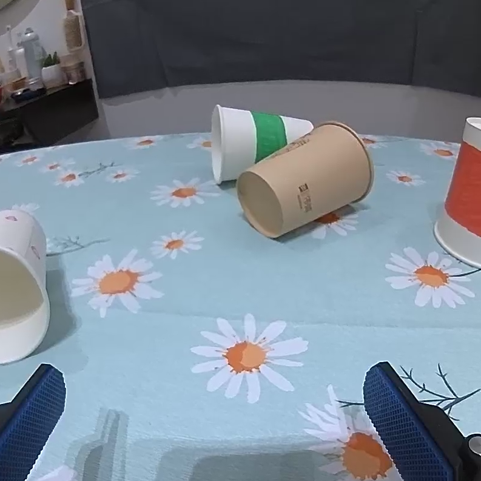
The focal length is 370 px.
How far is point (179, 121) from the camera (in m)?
1.041
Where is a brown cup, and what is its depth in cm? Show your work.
Location: (323, 172)
Edges: (288, 144), (320, 215)
Size in the image = sqrt((320 - 288)^2 + (215 - 144)^2) = 78 px
Physical size ≈ 5.4 cm
Distance from the camera = focal length * physical size / size in the image = 370 * 5.4 / 78 = 25.6 cm
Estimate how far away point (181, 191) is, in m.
0.347
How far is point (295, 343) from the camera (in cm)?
18.0
